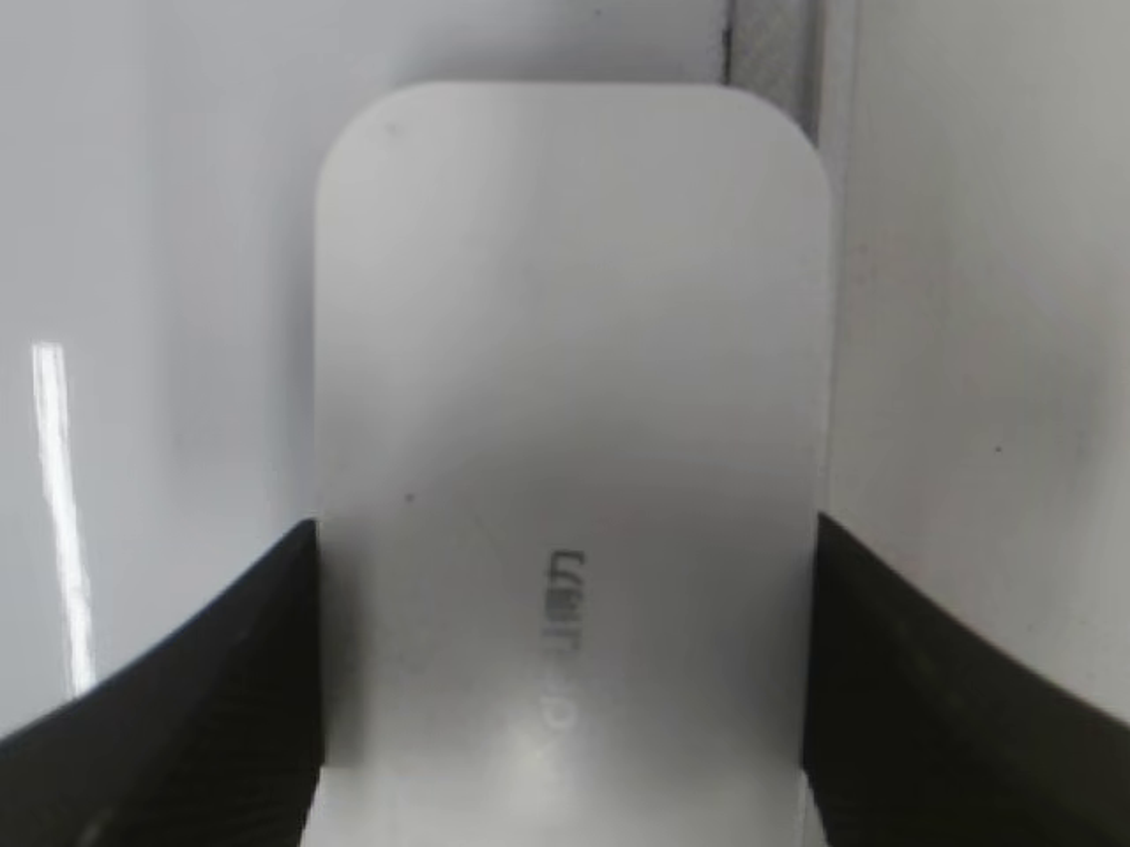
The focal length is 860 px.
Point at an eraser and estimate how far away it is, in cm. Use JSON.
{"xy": [569, 457], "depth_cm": 10.5}
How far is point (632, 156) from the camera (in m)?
0.101
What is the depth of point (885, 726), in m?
0.086
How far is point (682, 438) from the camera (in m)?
0.105
